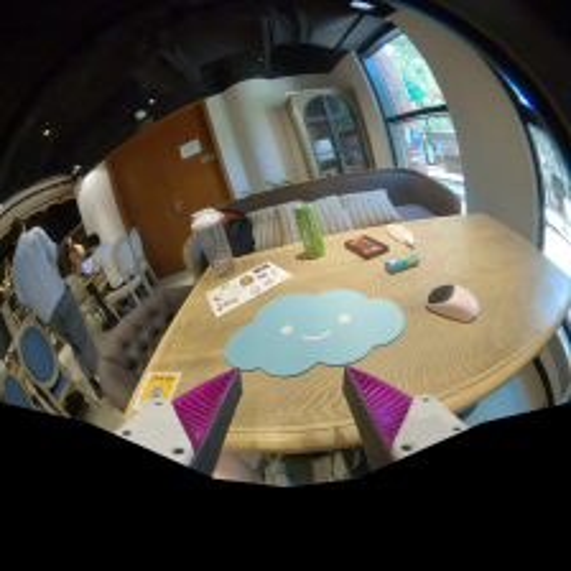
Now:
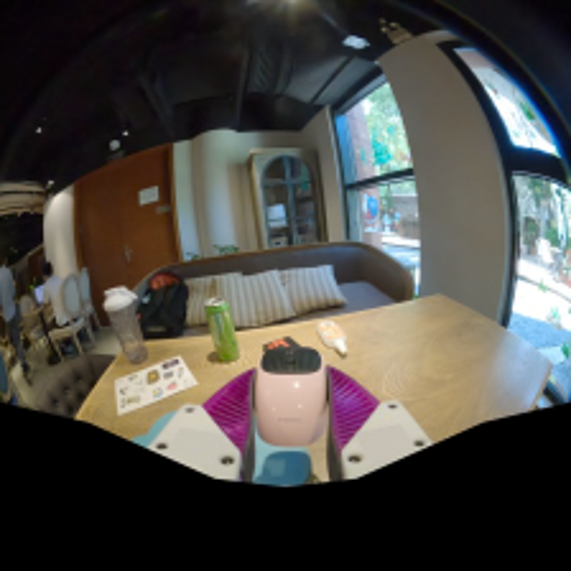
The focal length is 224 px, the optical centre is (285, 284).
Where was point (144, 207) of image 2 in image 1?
[187, 161]
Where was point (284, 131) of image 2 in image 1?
[315, 73]
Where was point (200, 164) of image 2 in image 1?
[237, 112]
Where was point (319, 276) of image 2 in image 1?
[376, 198]
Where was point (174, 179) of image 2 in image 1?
[214, 129]
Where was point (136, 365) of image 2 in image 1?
[225, 278]
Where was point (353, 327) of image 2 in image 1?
[415, 230]
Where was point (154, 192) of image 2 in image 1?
[195, 145]
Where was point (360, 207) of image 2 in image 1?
[404, 139]
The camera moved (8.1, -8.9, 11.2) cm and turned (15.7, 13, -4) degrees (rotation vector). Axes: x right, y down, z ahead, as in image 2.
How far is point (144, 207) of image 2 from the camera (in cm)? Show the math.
Same point in image 1: (187, 161)
Lens distortion: too large to triangulate
Estimated depth ≈ 250.4 cm
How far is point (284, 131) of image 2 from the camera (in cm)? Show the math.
Same point in image 1: (315, 73)
Lens distortion: too large to triangulate
Estimated depth ≈ 274.5 cm
